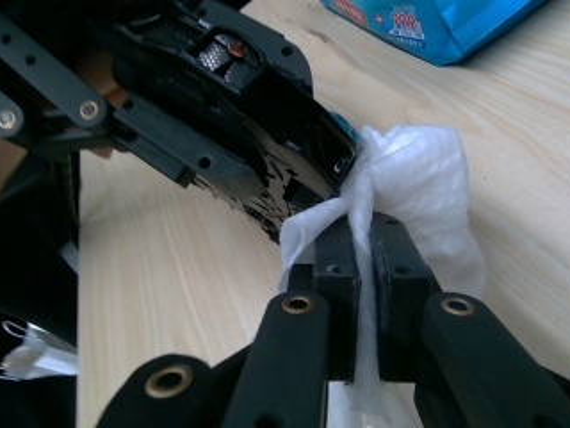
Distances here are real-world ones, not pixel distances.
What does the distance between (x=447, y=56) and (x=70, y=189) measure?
33.2 cm

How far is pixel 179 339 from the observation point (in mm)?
210

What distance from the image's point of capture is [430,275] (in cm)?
7.0

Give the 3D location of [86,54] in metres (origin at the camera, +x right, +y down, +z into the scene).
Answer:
(-0.074, -0.060, 0.152)

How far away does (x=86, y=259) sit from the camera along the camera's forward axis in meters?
0.310

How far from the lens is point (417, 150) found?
9.5cm

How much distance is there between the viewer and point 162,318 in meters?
0.226

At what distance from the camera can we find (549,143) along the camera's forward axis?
16.2cm

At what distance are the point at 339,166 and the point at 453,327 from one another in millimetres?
53

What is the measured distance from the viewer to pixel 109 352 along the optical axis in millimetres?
234

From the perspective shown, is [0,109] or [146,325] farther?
[146,325]

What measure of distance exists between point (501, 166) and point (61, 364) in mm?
1122

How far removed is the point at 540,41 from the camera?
0.197 meters

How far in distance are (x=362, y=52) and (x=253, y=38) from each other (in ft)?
0.625

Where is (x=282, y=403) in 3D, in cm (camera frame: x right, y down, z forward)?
(0.0, 2.3, 4.7)

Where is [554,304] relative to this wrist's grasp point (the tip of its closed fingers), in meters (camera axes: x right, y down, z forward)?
(0.076, 0.025, 0.015)

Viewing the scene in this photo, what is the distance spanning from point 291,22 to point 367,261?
34.5cm

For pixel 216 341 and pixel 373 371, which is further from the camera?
pixel 216 341

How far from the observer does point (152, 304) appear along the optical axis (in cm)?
23.9

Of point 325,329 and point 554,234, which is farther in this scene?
point 554,234

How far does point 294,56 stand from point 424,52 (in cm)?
15.1

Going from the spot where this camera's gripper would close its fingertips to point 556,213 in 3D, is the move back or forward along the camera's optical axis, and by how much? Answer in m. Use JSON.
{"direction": "forward", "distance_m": 0.032}

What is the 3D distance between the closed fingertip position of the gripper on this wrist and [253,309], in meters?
0.100

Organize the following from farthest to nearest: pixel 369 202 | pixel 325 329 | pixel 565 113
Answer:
pixel 565 113 > pixel 369 202 > pixel 325 329

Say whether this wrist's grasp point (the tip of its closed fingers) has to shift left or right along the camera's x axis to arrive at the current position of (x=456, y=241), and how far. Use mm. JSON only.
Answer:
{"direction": "right", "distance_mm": 33}

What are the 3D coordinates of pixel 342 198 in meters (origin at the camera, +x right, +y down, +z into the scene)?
(0.015, -0.004, 0.100)

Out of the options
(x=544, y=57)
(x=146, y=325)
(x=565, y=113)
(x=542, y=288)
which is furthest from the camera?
(x=146, y=325)
